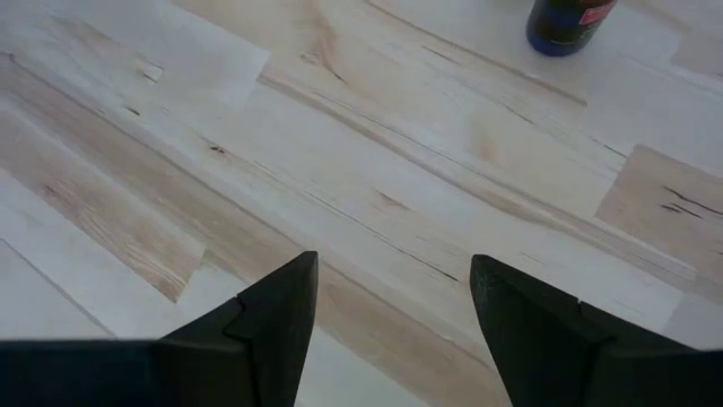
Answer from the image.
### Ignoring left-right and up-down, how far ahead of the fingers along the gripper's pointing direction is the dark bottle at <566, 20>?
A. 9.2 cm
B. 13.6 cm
A

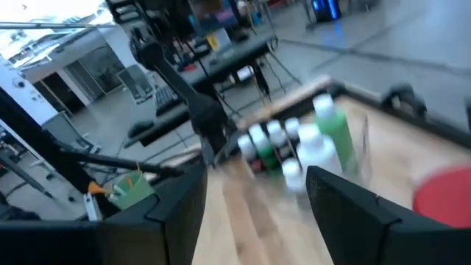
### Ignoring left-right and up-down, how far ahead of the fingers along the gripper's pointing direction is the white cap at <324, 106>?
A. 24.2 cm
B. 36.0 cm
A

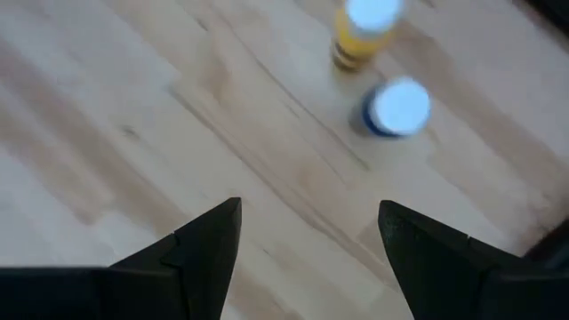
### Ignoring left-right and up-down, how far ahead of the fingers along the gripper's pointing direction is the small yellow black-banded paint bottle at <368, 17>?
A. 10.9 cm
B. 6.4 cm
B

